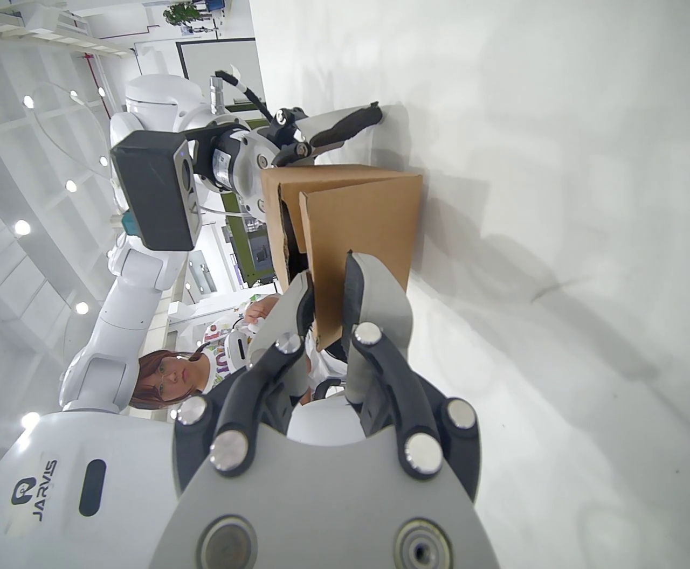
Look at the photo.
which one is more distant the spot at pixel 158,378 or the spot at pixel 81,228 The spot at pixel 81,228.
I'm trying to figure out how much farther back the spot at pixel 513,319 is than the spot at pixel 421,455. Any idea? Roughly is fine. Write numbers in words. Six centimetres.
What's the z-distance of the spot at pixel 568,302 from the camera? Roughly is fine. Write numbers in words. Nine centimetres.
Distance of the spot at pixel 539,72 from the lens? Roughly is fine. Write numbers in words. Eight centimetres.
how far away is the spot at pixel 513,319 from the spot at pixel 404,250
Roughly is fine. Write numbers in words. Seven centimetres.
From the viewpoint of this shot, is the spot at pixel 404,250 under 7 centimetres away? No.
